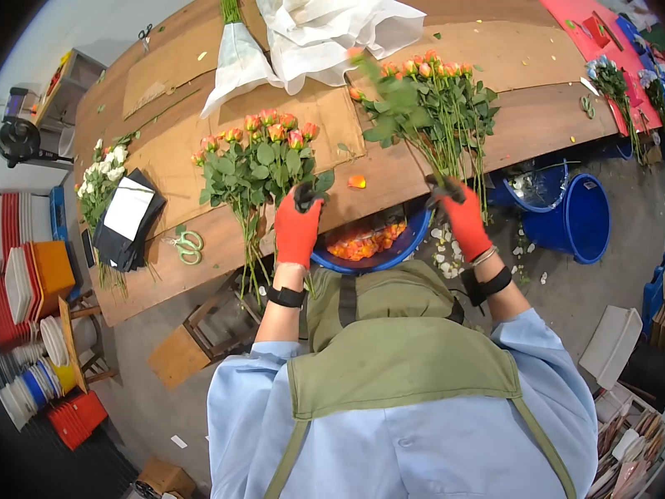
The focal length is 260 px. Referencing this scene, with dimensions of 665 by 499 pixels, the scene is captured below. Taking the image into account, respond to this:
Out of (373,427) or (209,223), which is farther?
(209,223)

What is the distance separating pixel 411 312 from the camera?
1.270ft

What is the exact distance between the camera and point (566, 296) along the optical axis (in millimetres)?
1225

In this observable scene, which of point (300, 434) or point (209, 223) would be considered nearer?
point (300, 434)

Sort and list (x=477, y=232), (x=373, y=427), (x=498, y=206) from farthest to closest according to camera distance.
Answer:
(x=498, y=206)
(x=477, y=232)
(x=373, y=427)

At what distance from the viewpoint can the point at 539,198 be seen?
34.72 inches

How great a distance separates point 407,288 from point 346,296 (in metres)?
0.108

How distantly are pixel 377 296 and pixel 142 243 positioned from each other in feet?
2.321

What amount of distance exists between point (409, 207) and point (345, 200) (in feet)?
1.409

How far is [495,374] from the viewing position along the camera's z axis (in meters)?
0.213

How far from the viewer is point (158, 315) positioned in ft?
5.219

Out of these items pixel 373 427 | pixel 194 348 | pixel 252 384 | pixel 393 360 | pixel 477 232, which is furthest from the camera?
pixel 194 348

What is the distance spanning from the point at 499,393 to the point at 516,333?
0.525 ft

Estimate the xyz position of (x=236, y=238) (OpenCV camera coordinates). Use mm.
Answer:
(-250, -29, 629)

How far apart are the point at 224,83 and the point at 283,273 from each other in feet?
1.594

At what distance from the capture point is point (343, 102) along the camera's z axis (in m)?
0.575

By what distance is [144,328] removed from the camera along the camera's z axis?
177.3 cm

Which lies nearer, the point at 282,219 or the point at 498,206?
the point at 282,219

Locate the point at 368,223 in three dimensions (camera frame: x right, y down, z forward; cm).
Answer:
(13.6, -9.9, 95.8)

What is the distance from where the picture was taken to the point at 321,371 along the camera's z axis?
0.264m

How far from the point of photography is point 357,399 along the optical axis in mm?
233

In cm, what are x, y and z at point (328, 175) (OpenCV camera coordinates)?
(-1.0, -18.1, 61.0)

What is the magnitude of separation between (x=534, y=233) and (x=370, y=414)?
5.030 feet
